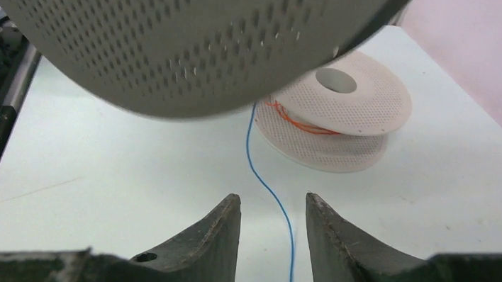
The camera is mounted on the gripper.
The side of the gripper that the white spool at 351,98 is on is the right.
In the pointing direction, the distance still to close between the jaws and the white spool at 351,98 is 8 inches.
